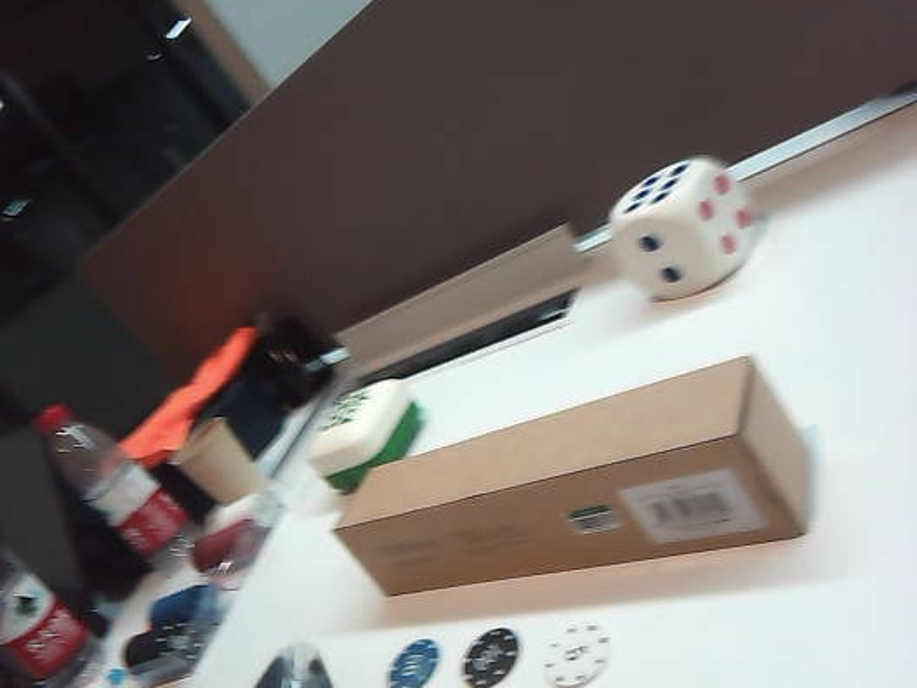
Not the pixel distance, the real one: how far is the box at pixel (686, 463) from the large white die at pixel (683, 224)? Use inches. 11.0 inches
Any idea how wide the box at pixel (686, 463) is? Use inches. 3.6 inches
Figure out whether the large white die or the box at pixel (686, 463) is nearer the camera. the box
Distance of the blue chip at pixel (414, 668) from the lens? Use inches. 19.2 inches
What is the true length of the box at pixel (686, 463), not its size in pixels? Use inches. 11.6 inches
